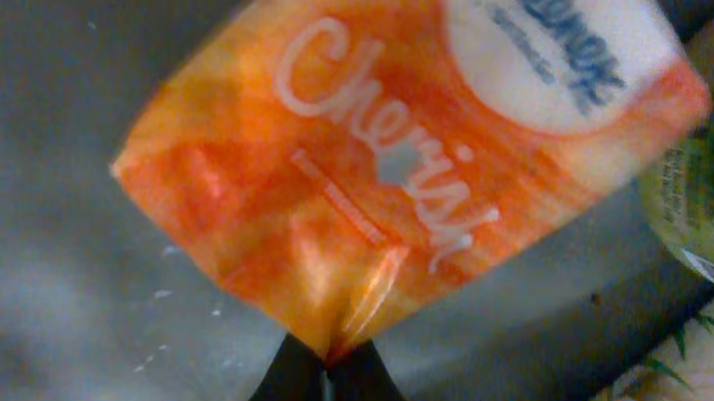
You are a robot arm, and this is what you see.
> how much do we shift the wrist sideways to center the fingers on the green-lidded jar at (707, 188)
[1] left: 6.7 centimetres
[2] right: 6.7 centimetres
2
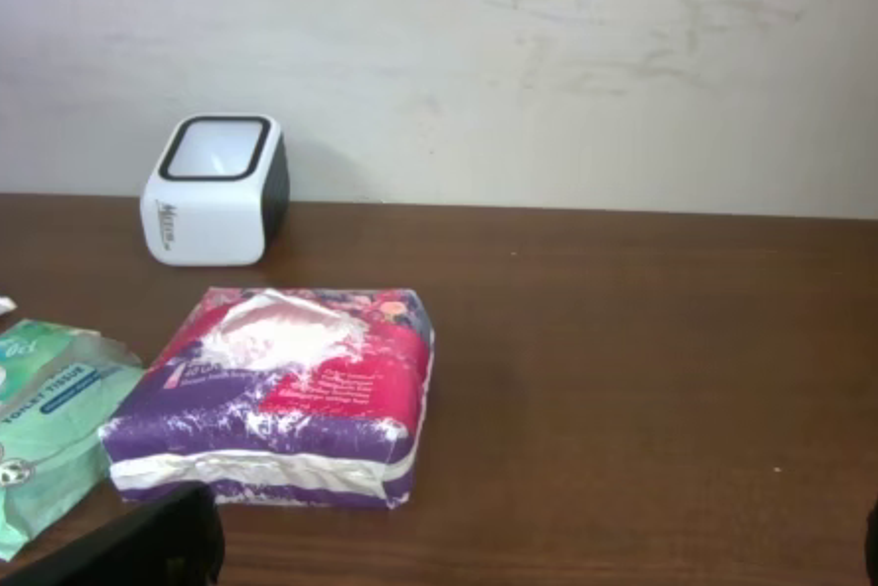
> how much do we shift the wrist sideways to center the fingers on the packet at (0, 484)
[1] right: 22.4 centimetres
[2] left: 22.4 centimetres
2
